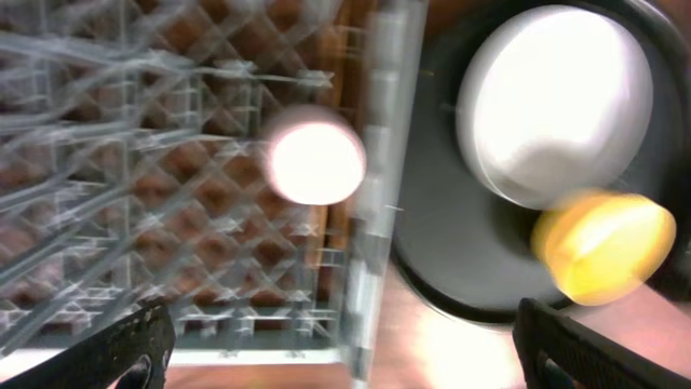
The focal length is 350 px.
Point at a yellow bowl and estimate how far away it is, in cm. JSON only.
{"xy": [603, 238], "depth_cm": 33.3}
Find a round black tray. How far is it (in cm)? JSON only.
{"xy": [469, 266], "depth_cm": 38.9}
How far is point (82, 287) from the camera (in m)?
0.319
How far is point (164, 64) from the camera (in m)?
0.288
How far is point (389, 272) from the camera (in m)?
0.379
